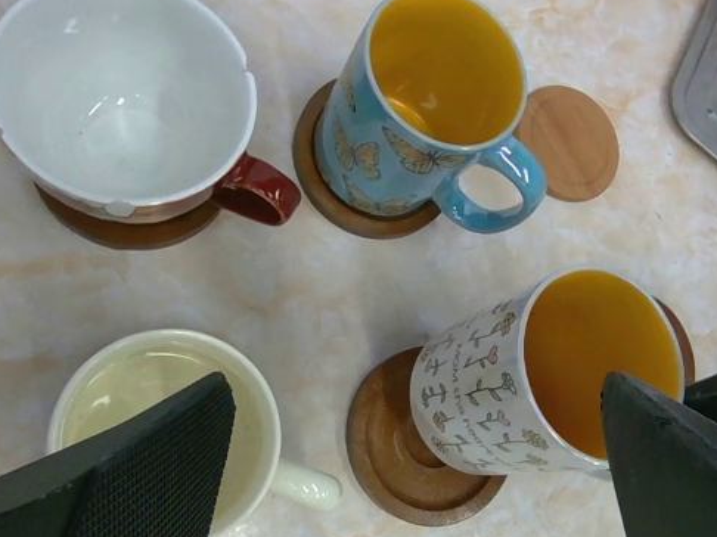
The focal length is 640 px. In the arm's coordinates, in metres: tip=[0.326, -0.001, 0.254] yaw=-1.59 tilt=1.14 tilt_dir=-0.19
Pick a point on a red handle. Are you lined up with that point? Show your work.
Red handle: pixel (258, 191)
Going straight down, the gripper lands at: (273, 431)
Offset right in the picture ≈ -0.025 m
Offset up in the picture ≈ 0.110 m
Picture right, in the arm's axes = (cos(yaw), sin(yaw)) = (cos(-1.59), sin(-1.59)) = (-0.019, -1.000)
Picture up, in the arm's axes = (-sin(yaw), cos(yaw)) = (1.000, -0.019)
Move = offset right × picture right + offset up × picture up = -0.025 × (-0.019, -1.000) + 0.110 × (1.000, -0.019) = (0.110, 0.023) m
Target = tip + move = (0.326, -0.001) + (0.110, 0.023) = (0.436, 0.022) m
Length of the move = √(0.110² + 0.023²) = 0.112 m
Lined up (within 0.02 m)? 0.112 ≥ 0.02, so no
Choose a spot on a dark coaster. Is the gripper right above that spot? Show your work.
Dark coaster: pixel (406, 447)
Going straight down, the gripper lands at: (273, 431)
Offset right in the picture ≈ 0.079 m
Offset up in the picture ≈ -0.007 m
Picture right, in the arm's axes = (cos(yaw), sin(yaw)) = (cos(-1.59), sin(-1.59)) = (-0.019, -1.000)
Picture up, in the arm's axes = (-sin(yaw), cos(yaw)) = (1.000, -0.019)
Move = offset right × picture right + offset up × picture up = 0.079 × (-0.019, -1.000) + (-0.007) × (1.000, -0.019) = (-0.009, -0.079) m
Target = tip + move = (0.326, -0.001) + (-0.009, -0.079) = (0.317, -0.080) m
Length of the move = √((-0.009)² + (-0.079)²) = 0.080 m
Lined up (within 0.02 m)? 0.080 ≥ 0.02, so no
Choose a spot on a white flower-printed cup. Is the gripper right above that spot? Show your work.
White flower-printed cup: pixel (549, 373)
Going straight down, the gripper lands at: (273, 431)
Offset right in the picture ≈ 0.140 m
Offset up in the picture ≈ 0.032 m
Picture right, in the arm's axes = (cos(yaw), sin(yaw)) = (cos(-1.59), sin(-1.59)) = (-0.019, -1.000)
Picture up, in the arm's axes = (-sin(yaw), cos(yaw)) = (1.000, -0.019)
Move = offset right × picture right + offset up × picture up = 0.140 × (-0.019, -1.000) + 0.032 × (1.000, -0.019) = (0.029, -0.141) m
Target = tip + move = (0.326, -0.001) + (0.029, -0.141) = (0.355, -0.142) m
Length of the move = √(0.029² + (-0.141)²) = 0.144 m
Lined up (within 0.02 m)? 0.144 ≥ 0.02, so no
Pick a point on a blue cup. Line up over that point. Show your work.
Blue cup: pixel (431, 93)
Going straight down, the gripper lands at: (273, 431)
Offset right in the picture ≈ 0.067 m
Offset up in the picture ≈ 0.187 m
Picture right, in the arm's axes = (cos(yaw), sin(yaw)) = (cos(-1.59), sin(-1.59)) = (-0.019, -1.000)
Picture up, in the arm's axes = (-sin(yaw), cos(yaw)) = (1.000, -0.019)
Move = offset right × picture right + offset up × picture up = 0.067 × (-0.019, -1.000) + 0.187 × (1.000, -0.019) = (0.186, -0.071) m
Target = tip + move = (0.326, -0.001) + (0.186, -0.071) = (0.512, -0.072) m
Length of the move = √(0.186² + (-0.071)²) = 0.199 m
Lined up before the move (within 0.02 m)? 0.199 ≥ 0.02, so no
